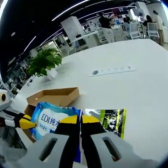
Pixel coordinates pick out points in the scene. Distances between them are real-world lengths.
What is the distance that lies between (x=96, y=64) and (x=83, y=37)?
289.6 cm

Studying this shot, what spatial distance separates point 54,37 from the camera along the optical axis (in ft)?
16.456

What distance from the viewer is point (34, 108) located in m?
0.350

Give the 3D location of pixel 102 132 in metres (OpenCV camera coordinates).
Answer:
(0.019, 0.049, 0.061)

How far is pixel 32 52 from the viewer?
16.427ft

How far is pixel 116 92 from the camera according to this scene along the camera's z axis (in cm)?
29.2

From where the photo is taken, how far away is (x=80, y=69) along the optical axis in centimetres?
57.2

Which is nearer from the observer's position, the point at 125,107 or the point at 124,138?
the point at 124,138

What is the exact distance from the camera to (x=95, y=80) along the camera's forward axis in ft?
1.314

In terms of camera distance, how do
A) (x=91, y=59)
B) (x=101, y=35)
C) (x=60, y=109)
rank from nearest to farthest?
1. (x=60, y=109)
2. (x=91, y=59)
3. (x=101, y=35)

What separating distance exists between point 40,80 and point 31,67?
325mm

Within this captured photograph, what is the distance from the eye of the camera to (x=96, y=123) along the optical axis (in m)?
0.082

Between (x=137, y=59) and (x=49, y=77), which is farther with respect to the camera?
(x=49, y=77)

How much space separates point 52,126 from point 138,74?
40.6cm

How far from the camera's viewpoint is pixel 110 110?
0.815 ft

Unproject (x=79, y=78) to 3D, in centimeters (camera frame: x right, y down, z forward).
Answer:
(-3.1, -3.6, 48.3)

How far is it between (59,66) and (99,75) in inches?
24.00
